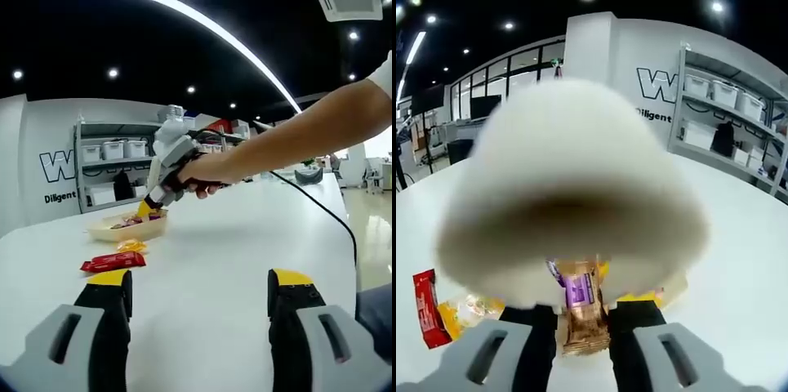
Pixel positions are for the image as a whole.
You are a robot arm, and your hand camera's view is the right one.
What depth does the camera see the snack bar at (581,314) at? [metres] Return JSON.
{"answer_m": 0.07}
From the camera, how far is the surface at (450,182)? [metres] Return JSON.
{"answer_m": 0.34}
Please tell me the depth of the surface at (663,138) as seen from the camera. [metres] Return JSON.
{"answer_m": 2.17}
